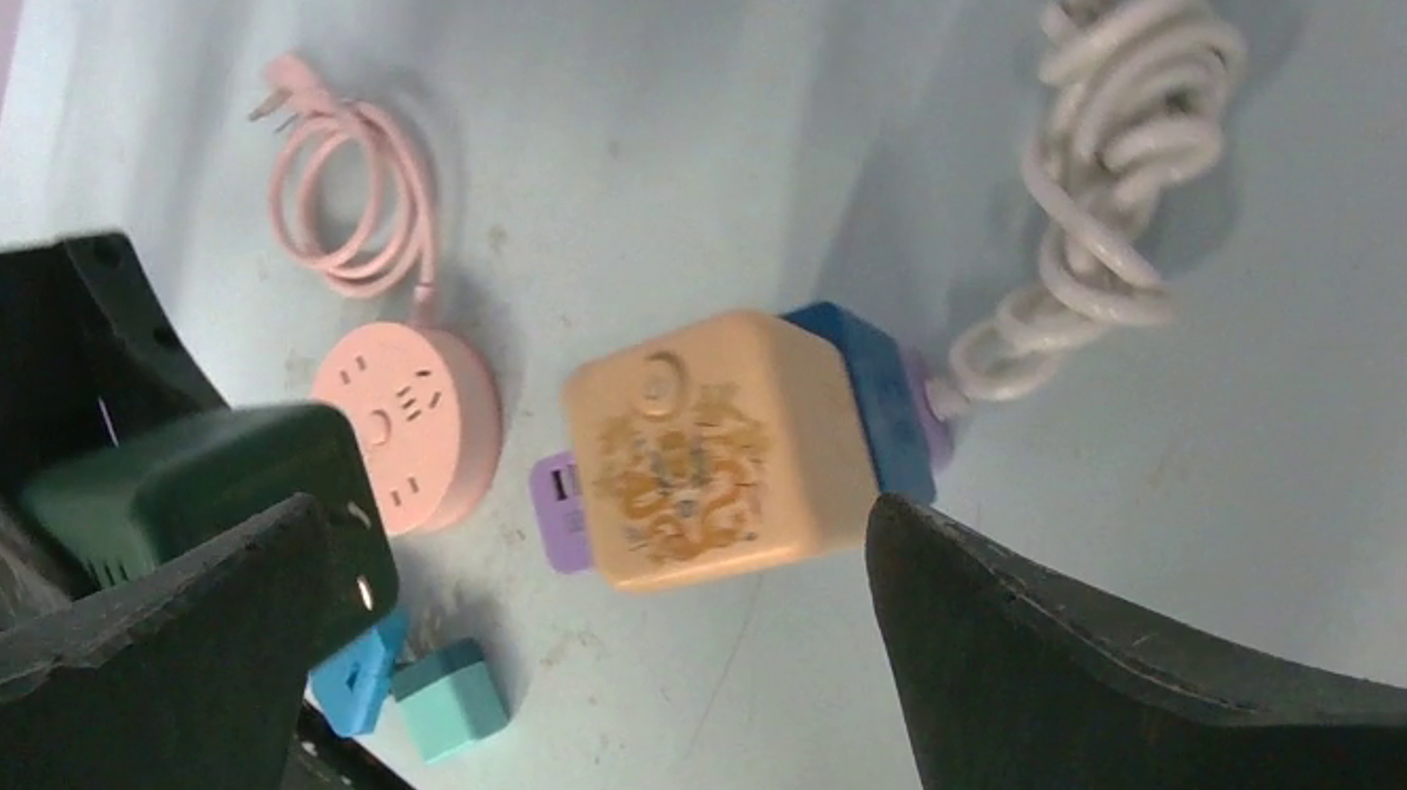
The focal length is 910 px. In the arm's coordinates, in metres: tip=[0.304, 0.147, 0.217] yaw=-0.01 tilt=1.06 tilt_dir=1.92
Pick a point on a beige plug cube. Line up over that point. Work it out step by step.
Beige plug cube: pixel (713, 415)
Going straight down, the gripper lands at: (737, 505)
Offset right in the image ≈ -0.005 m
Offset up in the image ≈ 0.019 m
Image right, in the arm's axes = (cos(yaw), sin(yaw)) = (cos(-0.01), sin(-0.01)) = (1.000, -0.010)
Image up, in the arm's axes = (-sin(yaw), cos(yaw)) = (0.010, 1.000)
Move = offset right * image right + offset up * image up = -0.005 * (1.000, -0.010) + 0.019 * (0.010, 1.000) = (-0.005, 0.019) m
Goal = tip + move = (0.304, 0.147) + (-0.005, 0.019) = (0.299, 0.166) m
Length of the move = sqrt((-0.005)^2 + 0.019^2) = 0.01965 m
Lined up to begin with (within 0.02 m)? 0.01965 < 0.02, so yes
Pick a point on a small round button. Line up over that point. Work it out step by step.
Small round button: pixel (662, 368)
Going straight down, the gripper lands at: (737, 505)
Offset right in the image ≈ -0.018 m
Offset up in the image ≈ 0.031 m
Image right, in the arm's axes = (cos(yaw), sin(yaw)) = (cos(-0.01), sin(-0.01)) = (1.000, -0.010)
Image up, in the arm's axes = (-sin(yaw), cos(yaw)) = (0.010, 1.000)
Move = offset right * image right + offset up * image up = -0.018 * (1.000, -0.010) + 0.031 * (0.010, 1.000) = (-0.018, 0.031) m
Goal = tip + move = (0.304, 0.147) + (-0.018, 0.031) = (0.286, 0.178) m
Length of the move = sqrt((-0.018)^2 + 0.031^2) = 0.036 m
Lined up to begin with (within 0.02 m)? 0.036 >= 0.02, so no
